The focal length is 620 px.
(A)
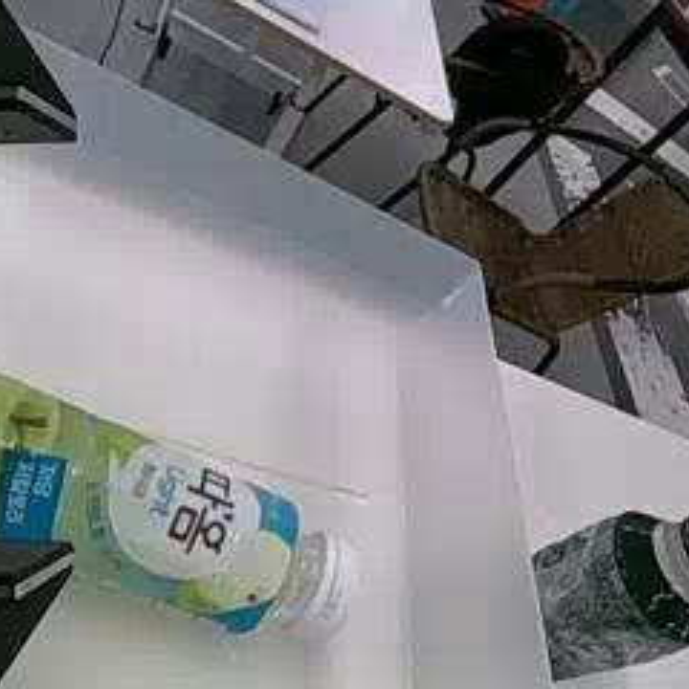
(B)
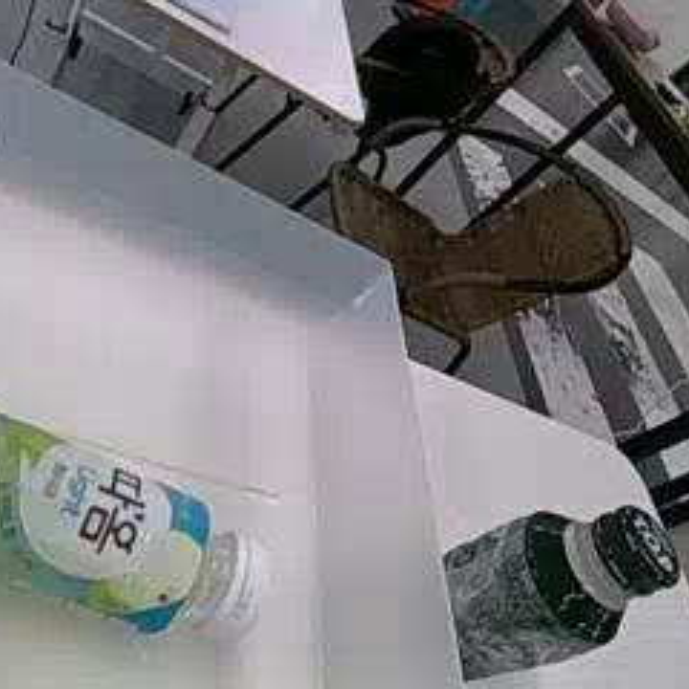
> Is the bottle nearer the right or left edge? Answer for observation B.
Right.
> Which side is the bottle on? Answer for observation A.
Right.
